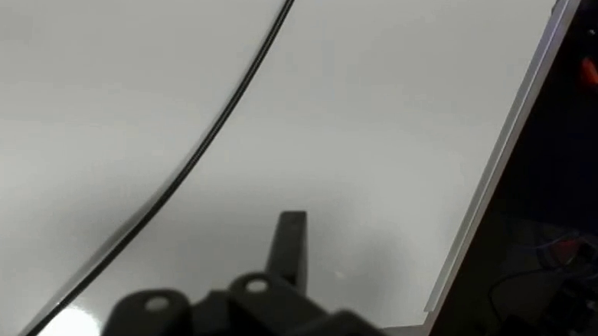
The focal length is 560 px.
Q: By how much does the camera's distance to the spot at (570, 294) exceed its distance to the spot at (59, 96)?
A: approximately 255.3 cm
